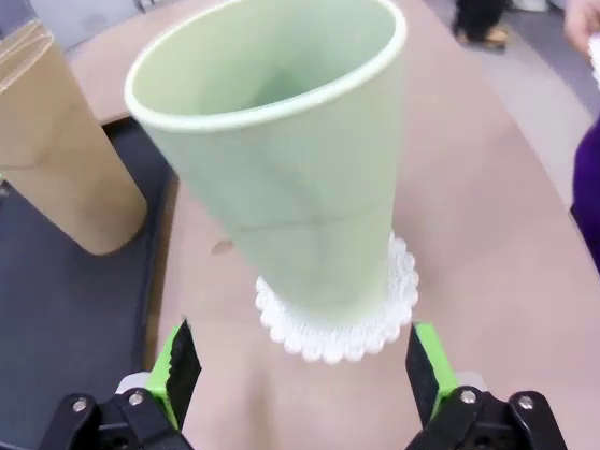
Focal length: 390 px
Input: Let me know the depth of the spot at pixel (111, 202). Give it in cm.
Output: about 25.0 cm
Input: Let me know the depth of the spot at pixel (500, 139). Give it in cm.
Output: about 26.8 cm
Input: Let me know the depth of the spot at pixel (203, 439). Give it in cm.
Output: about 18.7 cm
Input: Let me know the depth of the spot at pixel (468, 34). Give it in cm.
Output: about 175.7 cm
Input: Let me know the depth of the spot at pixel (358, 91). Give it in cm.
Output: about 8.5 cm
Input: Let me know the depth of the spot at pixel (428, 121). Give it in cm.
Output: about 29.3 cm
